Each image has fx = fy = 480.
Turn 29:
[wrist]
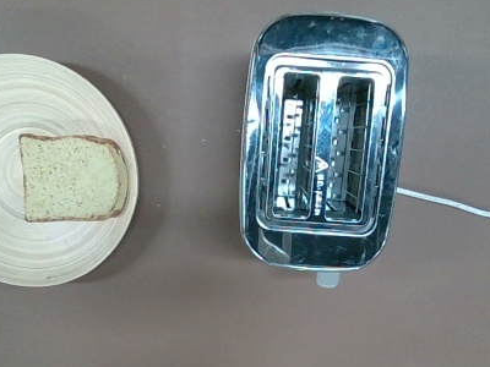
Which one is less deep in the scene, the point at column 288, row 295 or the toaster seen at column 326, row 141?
The toaster seen at column 326, row 141.
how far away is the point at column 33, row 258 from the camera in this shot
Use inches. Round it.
26 inches.
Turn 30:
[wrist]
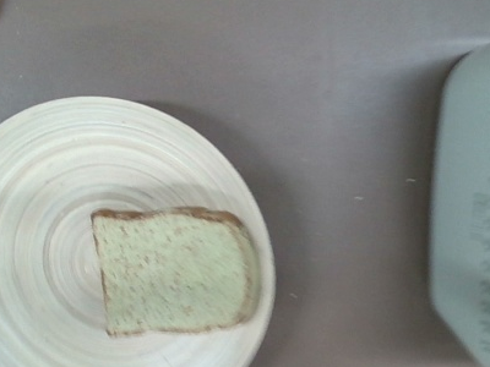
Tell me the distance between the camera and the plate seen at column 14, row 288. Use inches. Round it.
18 inches.
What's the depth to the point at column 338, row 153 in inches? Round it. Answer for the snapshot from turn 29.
21 inches.
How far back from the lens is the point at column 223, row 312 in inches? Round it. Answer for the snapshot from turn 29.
26 inches.
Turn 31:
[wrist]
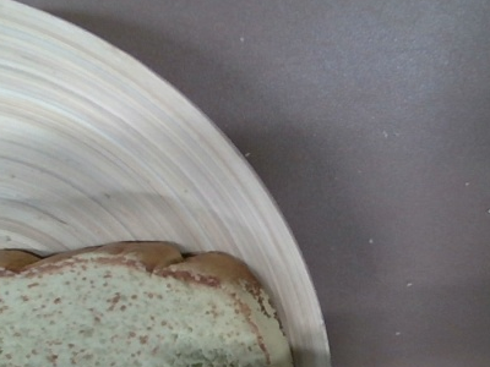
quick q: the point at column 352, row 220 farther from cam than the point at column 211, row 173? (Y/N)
Y.
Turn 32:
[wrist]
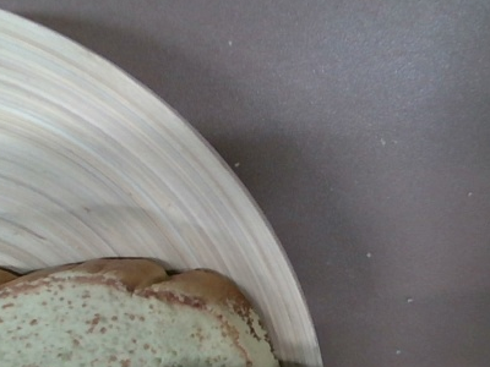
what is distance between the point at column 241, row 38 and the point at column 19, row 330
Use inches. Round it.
5 inches.
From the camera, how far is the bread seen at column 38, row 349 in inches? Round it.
7 inches.
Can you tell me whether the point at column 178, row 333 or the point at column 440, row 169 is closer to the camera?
The point at column 178, row 333.
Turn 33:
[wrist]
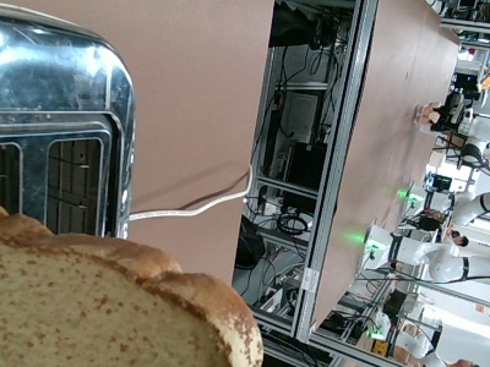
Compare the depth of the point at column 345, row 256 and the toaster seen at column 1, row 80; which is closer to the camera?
The toaster seen at column 1, row 80.
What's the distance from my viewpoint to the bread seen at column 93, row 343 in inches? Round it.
7 inches.
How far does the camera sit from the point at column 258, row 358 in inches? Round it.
6 inches.
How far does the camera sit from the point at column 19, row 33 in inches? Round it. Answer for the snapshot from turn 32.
6 inches.
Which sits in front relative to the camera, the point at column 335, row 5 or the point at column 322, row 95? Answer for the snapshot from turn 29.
The point at column 322, row 95.
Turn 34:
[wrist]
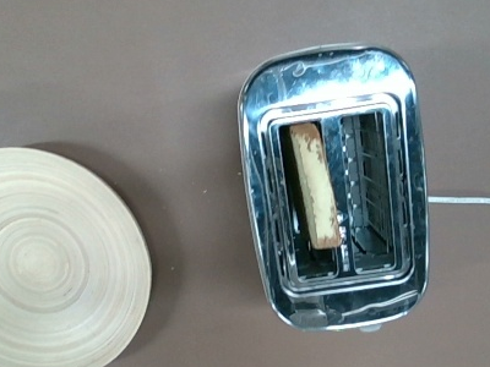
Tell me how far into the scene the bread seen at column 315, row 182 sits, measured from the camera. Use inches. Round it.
14 inches.
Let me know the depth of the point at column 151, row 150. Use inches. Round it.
23 inches.
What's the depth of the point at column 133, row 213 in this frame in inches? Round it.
24 inches.
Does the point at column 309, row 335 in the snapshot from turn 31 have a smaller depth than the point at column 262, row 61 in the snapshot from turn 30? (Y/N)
Y.
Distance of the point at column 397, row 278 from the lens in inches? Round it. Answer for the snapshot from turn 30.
17 inches.
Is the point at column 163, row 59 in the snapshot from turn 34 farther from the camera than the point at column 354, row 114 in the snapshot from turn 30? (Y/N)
Y.
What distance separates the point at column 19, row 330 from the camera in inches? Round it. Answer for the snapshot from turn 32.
7 inches.
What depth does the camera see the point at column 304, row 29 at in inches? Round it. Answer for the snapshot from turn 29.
18 inches.
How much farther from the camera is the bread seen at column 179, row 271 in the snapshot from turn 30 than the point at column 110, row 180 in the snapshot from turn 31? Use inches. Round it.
9 inches.
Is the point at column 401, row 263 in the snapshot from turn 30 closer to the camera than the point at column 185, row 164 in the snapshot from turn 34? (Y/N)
Y.
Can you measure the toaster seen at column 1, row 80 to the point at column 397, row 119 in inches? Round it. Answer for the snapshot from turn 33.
76 inches.
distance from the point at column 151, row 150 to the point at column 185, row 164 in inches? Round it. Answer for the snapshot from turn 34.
2 inches.
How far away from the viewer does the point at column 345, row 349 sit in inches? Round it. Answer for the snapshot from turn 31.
9 inches.
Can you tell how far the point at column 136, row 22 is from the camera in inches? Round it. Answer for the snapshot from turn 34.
22 inches.
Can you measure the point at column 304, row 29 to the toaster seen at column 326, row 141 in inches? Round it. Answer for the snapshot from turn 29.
4 inches.
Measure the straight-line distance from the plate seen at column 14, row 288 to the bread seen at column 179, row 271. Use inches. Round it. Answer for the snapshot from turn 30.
7 inches.
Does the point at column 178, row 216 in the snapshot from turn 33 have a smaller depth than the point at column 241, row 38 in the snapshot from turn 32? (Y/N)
N.
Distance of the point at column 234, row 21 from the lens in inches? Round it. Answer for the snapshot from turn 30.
17 inches.
